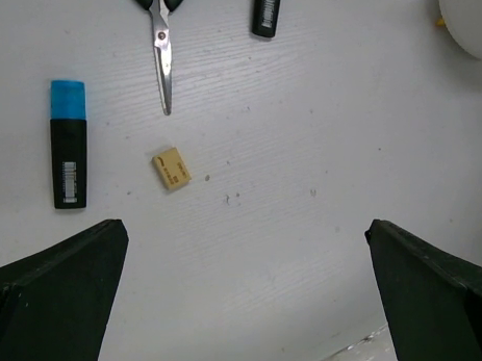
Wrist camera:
From the camera's view, relative to the pink-capped black marker at (265, 17), the scissors at (169, 0) is on the left.
In the photo, the blue-capped marker at (67, 94) appears, relative to the pink-capped black marker at (265, 17), more to the left.
Vertical direction of the pink-capped black marker at (265, 17) from the blue-capped marker at (67, 94) in the frame: up
